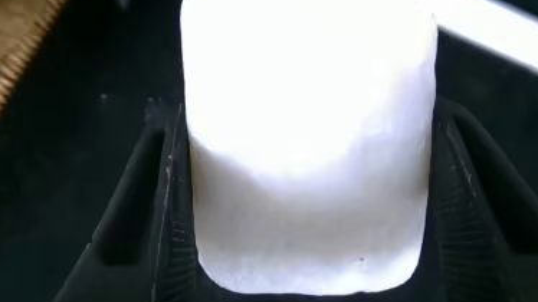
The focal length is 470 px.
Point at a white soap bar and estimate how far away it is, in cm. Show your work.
Position in the image: (309, 32)
Edge pixels: (189, 127), (430, 127)
Size in the image = 430 - 189 = 241 px
Actual size ≈ 5.5 cm
Distance from the camera = focal length * actual size / size in the image = 470 * 5.5 / 241 = 10.7 cm
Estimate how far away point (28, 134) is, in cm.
17.9
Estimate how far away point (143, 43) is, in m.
0.174
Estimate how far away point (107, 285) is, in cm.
7.2
